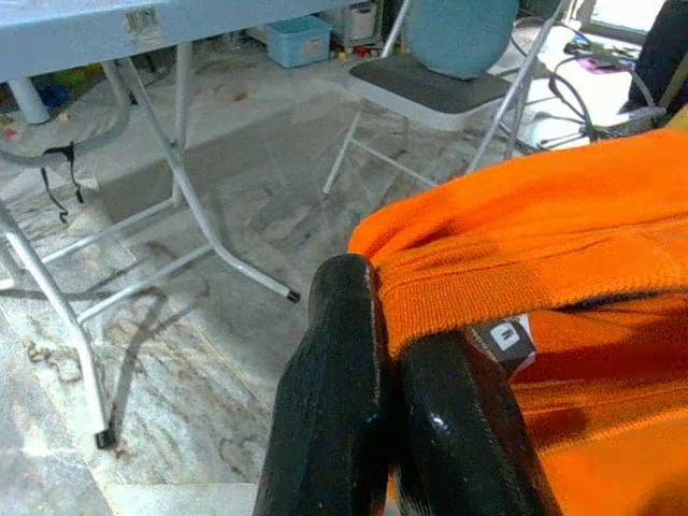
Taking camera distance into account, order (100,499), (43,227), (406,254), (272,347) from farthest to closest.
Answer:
(43,227) → (272,347) → (100,499) → (406,254)

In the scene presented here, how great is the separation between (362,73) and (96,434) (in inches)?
38.67

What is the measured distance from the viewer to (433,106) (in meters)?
0.976

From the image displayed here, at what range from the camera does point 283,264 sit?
1129 mm

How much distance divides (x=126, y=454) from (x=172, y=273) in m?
0.440

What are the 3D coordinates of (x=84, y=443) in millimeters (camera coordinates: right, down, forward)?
(-486, 345, 800)

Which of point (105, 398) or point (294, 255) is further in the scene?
point (294, 255)

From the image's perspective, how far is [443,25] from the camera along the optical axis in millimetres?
1080

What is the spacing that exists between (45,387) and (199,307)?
13.10 inches

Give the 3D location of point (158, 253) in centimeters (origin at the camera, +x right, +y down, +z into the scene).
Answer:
(-49.2, -1.2, 113.4)

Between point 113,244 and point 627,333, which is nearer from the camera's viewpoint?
point 627,333

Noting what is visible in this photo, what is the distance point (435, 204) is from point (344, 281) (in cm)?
4.3

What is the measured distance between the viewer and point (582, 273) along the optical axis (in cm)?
7.7

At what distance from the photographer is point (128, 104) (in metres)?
0.841

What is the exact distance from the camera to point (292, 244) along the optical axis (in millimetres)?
1181

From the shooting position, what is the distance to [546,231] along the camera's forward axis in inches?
3.67

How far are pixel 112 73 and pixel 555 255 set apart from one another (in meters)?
0.936

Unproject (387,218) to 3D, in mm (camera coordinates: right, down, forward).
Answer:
(11, -10, 116)

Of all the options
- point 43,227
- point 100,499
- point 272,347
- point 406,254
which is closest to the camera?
point 406,254

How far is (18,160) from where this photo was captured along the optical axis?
74.3 centimetres

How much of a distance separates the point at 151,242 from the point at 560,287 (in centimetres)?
122.4

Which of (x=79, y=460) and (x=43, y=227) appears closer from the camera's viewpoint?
(x=79, y=460)

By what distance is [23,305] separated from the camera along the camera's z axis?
3.272 feet
